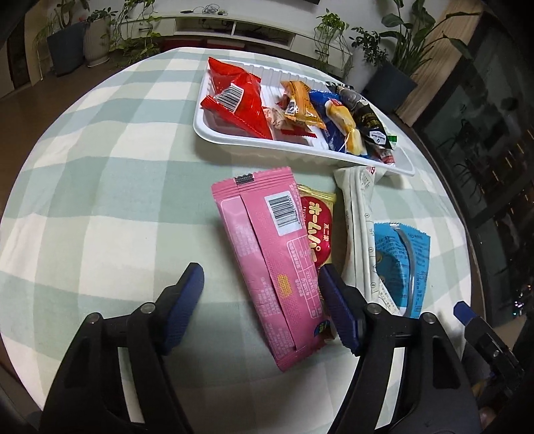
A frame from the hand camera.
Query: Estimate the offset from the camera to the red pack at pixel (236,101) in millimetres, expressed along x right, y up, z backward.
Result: (-24, 113, -184)
